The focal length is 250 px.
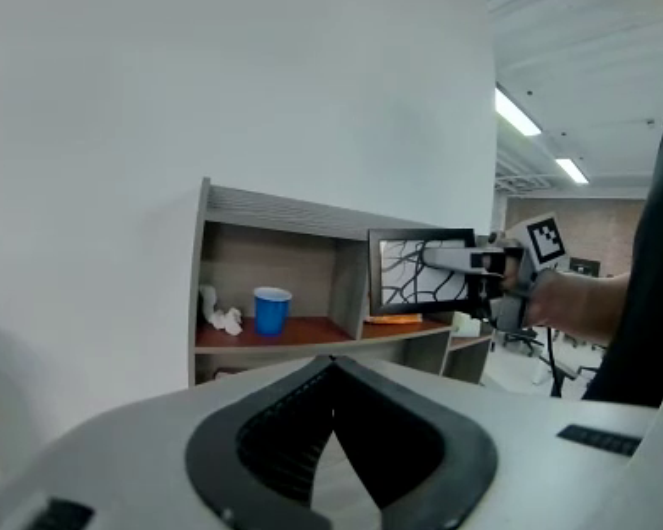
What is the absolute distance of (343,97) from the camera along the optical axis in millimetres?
536

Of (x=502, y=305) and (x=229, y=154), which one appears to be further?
(x=229, y=154)

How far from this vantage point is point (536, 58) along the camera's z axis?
1.21 m

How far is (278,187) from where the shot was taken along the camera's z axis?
51.7 centimetres

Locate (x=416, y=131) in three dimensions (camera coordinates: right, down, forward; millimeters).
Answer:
(245, -379, 649)

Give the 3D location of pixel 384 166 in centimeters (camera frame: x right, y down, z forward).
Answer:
(13.7, -25.3, 62.2)

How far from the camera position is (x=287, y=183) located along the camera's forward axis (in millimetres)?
524

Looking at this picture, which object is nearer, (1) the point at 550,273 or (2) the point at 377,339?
(1) the point at 550,273

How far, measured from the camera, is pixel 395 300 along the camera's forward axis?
329 millimetres

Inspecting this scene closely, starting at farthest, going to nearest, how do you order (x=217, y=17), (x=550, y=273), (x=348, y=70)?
1. (x=348, y=70)
2. (x=217, y=17)
3. (x=550, y=273)

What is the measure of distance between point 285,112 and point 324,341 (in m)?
0.49

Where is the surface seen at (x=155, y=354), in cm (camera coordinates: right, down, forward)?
(-37.0, 20.0, 47.4)

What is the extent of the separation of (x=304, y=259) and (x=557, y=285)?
47.3 centimetres

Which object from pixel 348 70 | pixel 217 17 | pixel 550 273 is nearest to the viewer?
pixel 550 273

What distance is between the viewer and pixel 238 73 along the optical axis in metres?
0.43

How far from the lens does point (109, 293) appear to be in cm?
41.2

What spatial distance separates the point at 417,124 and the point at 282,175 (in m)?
0.44

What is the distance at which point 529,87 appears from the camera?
1.80 m

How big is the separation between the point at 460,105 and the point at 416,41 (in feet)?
0.87

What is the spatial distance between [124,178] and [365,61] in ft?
2.06

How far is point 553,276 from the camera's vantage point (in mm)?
270

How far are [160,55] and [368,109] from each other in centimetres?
49.6

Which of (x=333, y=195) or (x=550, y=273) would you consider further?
(x=333, y=195)
